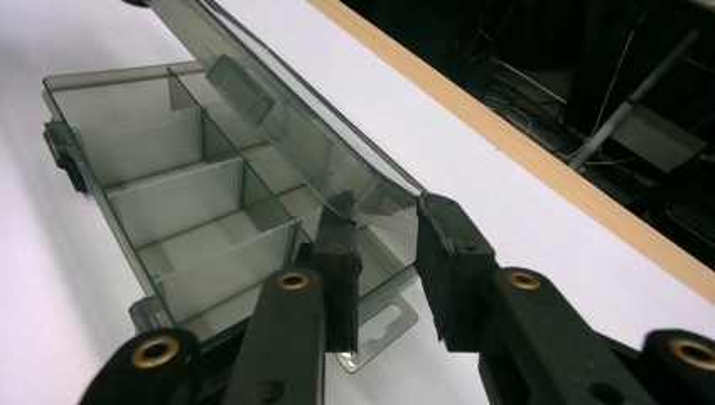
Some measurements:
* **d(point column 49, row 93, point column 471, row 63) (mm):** 1843
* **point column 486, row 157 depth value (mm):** 329
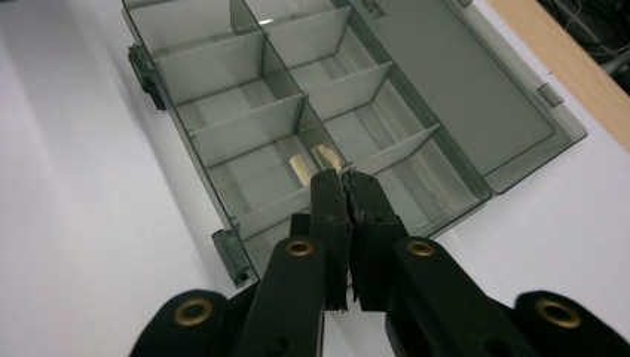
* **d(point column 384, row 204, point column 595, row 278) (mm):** 217
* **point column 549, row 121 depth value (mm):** 254
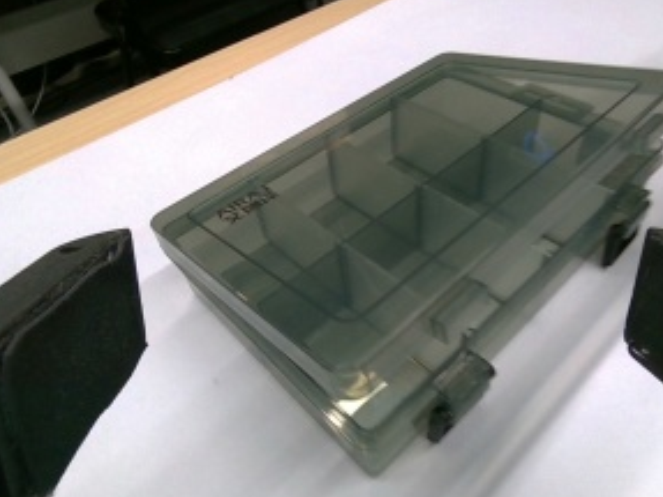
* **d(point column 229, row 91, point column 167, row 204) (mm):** 131
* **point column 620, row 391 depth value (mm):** 188
